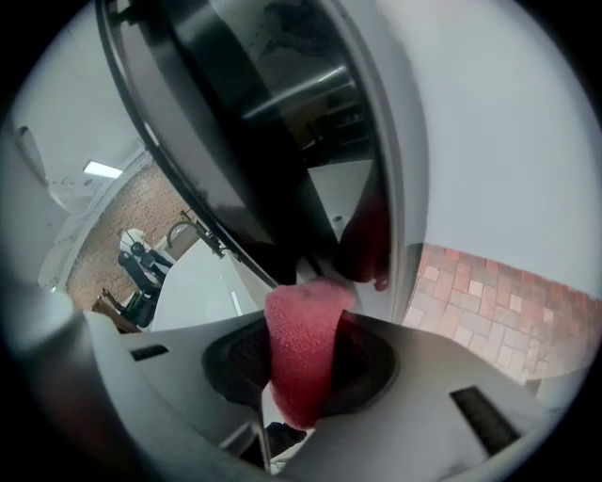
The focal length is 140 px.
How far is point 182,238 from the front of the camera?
1277 millimetres

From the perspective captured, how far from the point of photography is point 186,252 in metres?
1.188

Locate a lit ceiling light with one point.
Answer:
[102,169]

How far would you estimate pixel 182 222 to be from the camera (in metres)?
0.622
